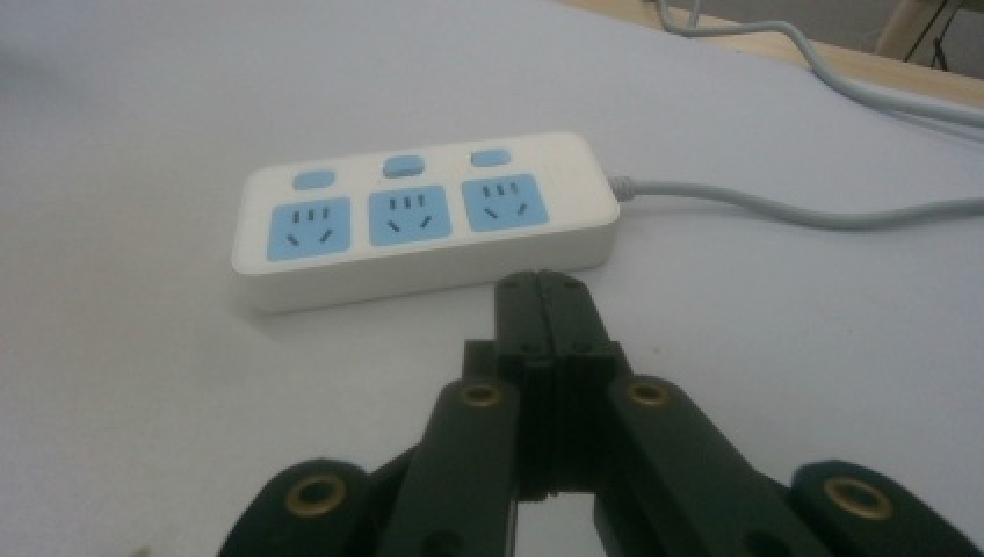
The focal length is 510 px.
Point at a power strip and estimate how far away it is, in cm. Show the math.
Location: (423, 230)
Edge pixels: (235, 244), (612, 196)
Apparent size = sqrt((612 - 235)^2 + (244 - 196)^2) = 380 px
True size: about 16.5 cm
Distance from the camera = focal length * true size / apparent size = 510 * 16.5 / 380 = 22.1 cm
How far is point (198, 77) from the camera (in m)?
0.353
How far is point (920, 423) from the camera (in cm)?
19.0
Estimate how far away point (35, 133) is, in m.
0.311
